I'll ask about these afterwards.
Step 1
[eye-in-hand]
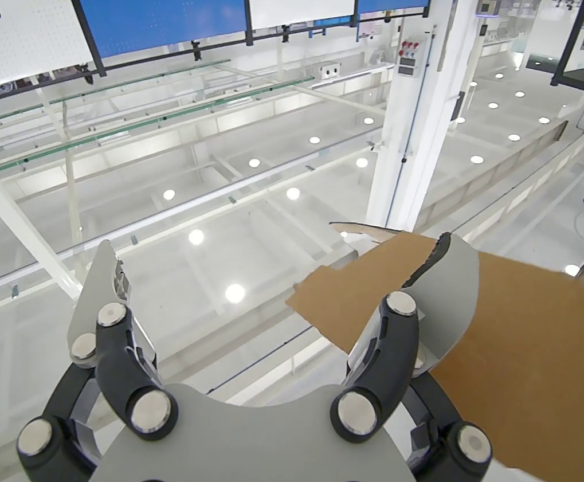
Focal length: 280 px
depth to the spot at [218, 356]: 3.38 m
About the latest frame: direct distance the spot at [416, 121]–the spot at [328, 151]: 1.66 m
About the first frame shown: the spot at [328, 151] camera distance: 4.98 m
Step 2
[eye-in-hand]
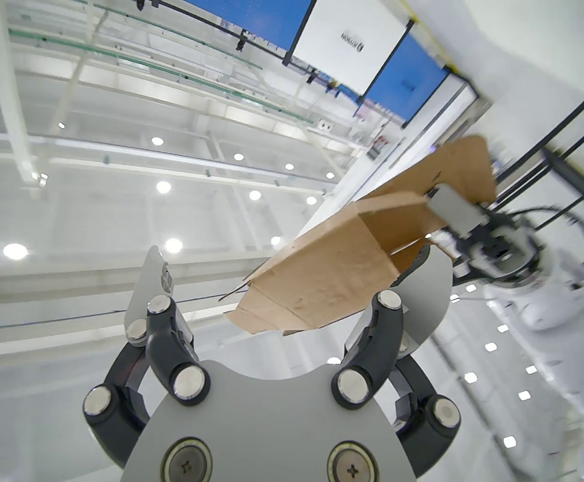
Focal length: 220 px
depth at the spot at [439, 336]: 4.05 m
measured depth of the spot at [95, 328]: 2.31 m
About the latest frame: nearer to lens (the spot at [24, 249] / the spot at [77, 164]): The spot at [24, 249]
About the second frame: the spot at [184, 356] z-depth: 0.07 m
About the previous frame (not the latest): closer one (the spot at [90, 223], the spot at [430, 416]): The spot at [430, 416]
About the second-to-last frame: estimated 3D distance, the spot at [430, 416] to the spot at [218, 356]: 3.73 m
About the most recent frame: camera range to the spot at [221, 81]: 3.97 m
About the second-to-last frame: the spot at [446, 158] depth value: 5.03 m
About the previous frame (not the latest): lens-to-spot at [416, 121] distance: 3.67 m
